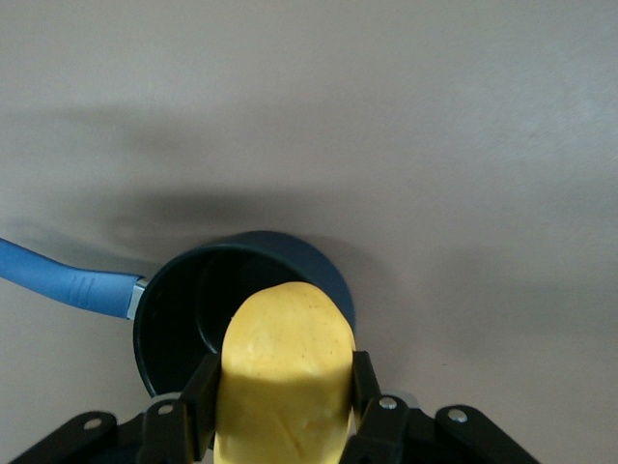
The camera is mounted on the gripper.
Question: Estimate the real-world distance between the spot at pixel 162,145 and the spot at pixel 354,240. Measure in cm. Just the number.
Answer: 19.7

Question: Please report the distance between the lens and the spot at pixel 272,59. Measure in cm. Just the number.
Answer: 30.9

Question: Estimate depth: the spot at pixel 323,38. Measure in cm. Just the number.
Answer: 29.7

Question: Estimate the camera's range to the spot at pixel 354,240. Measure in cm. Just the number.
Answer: 32.3

